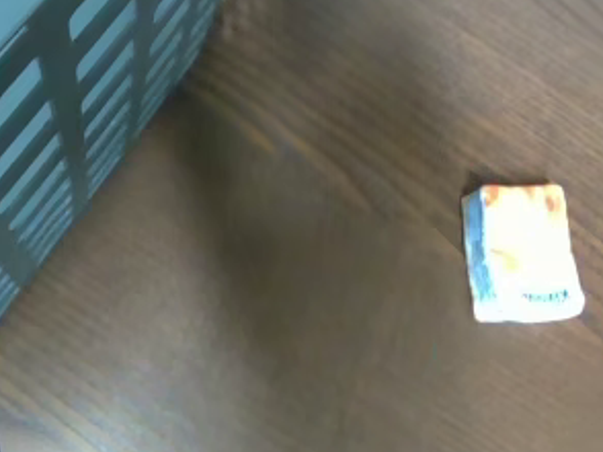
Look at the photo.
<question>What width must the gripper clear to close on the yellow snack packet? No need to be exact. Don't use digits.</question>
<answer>Six centimetres.</answer>
